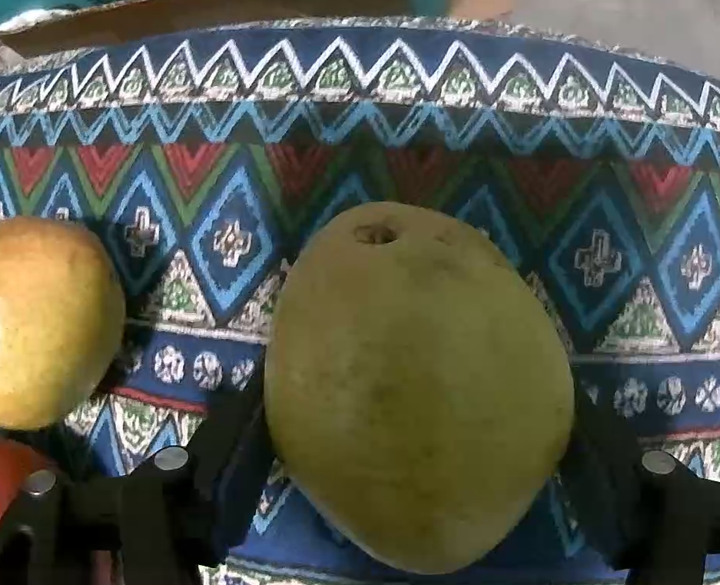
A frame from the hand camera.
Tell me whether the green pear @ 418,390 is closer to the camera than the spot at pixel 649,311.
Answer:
Yes
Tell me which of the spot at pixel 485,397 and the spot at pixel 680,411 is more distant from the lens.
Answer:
The spot at pixel 680,411
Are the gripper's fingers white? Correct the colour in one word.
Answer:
Black
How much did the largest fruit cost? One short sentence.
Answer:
I can't tell its price from the photo.
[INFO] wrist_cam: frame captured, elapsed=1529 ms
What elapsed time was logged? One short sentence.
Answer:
The logged elapsed time was 1529 ms.
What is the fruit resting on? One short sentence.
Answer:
It is resting on a cloth with a geometric pattern, mostly blue.
